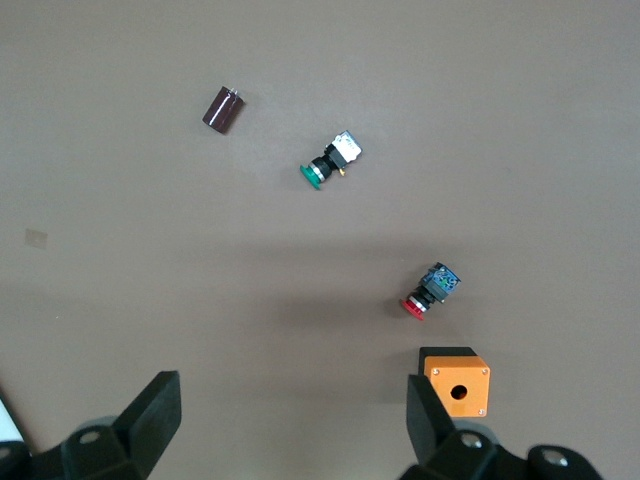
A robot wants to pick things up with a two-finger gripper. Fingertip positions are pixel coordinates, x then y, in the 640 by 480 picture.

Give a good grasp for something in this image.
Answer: [[208, 100], [241, 123]]

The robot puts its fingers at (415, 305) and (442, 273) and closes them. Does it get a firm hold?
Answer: No

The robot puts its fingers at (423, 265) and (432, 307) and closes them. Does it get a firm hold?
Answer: Yes

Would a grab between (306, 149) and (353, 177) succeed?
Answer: Yes

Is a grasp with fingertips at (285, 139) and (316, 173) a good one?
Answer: No

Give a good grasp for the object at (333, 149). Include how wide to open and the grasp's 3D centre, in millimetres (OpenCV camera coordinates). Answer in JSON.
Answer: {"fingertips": [[317, 144], [347, 180]], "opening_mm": 60, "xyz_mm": [13, -104, 509]}

